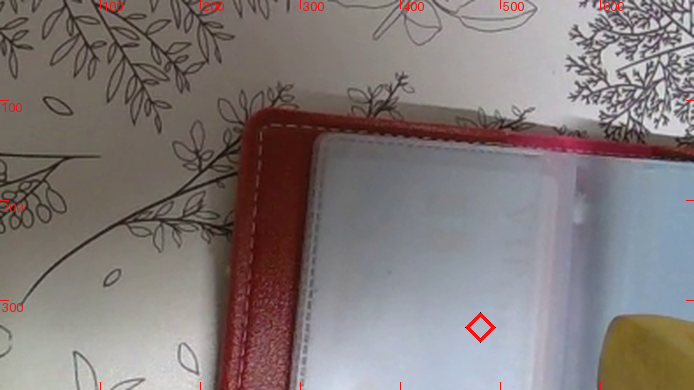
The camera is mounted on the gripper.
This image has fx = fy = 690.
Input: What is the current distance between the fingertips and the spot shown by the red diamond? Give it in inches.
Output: 2.7 in
